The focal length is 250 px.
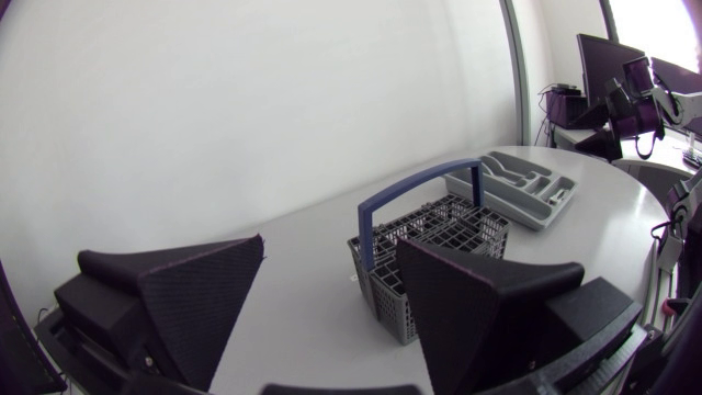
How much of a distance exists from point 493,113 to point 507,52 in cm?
43.5

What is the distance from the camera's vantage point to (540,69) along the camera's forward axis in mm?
1299

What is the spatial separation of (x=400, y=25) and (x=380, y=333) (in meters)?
0.943

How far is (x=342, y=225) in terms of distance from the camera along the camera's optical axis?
64.7cm

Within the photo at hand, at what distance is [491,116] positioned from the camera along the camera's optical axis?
1116mm

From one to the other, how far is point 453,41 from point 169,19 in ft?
3.584

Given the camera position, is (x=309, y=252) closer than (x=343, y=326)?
No

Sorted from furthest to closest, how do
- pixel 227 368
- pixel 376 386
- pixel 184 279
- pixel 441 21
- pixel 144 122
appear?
pixel 441 21 → pixel 144 122 → pixel 227 368 → pixel 376 386 → pixel 184 279

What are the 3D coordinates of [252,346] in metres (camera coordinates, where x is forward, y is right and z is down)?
(0.327, -0.146, 0.277)

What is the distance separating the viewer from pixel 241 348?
0.322 m

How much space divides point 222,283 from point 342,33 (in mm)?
819

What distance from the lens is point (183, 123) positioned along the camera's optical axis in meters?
0.588

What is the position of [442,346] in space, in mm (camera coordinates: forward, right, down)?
(57, 30, 49)

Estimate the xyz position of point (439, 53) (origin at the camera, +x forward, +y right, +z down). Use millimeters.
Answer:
(883, 410, -524)

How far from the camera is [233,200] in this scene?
0.701 metres

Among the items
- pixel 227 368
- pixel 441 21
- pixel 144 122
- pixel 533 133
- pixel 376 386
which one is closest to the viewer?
pixel 376 386

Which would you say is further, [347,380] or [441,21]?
[441,21]

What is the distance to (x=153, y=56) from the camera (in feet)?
1.618

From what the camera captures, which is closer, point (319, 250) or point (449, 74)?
point (319, 250)

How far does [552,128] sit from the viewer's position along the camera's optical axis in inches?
43.26

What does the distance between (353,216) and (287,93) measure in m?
0.405

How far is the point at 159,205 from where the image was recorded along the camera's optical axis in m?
0.603

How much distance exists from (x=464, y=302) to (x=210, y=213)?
2.508ft
